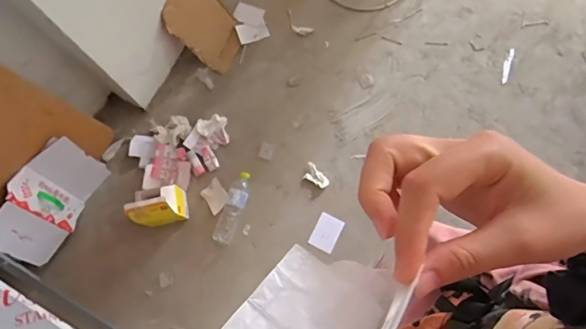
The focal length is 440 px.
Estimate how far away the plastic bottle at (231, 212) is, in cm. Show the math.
Edge pixels: (246, 172), (220, 243)
True size ≈ 24.9 cm
Size in pixels = √((246 - 220)² + (243 - 172)²) = 76 px
Depth = focal length × true size / size in pixels = 440 × 24.9 / 76 = 144.2 cm
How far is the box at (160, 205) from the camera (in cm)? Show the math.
Edge pixels: (125, 214), (187, 200)
True size ≈ 19.4 cm
Size in pixels = √((187 - 125)² + (214 - 200)²) = 64 px
Depth = focal length × true size / size in pixels = 440 × 19.4 / 64 = 133.4 cm
